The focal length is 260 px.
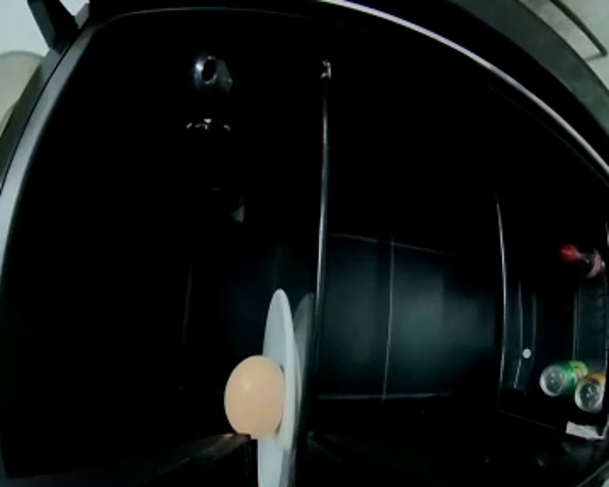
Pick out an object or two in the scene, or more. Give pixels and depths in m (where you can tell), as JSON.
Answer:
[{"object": "egg plate", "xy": [275, 438]}, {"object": "fridge", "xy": [416, 134], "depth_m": 0.230}]

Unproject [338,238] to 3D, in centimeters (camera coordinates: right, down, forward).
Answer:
(5.8, -0.9, 44.5)

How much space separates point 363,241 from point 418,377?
26.8 cm

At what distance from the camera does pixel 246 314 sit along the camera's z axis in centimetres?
36.8

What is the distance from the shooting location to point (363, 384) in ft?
1.268

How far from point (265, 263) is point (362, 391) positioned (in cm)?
26.9

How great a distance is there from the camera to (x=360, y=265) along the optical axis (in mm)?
440

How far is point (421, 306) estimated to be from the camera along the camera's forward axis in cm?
44.8

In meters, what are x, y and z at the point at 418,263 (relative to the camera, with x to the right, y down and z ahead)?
(0.212, 0.032, 0.468)

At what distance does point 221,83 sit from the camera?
6.52 inches

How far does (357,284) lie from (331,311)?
0.212 feet

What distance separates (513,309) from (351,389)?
1.469 ft

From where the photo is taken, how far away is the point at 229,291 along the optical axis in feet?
1.221

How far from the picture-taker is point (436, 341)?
43.8cm

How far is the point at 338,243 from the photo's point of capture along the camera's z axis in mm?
443
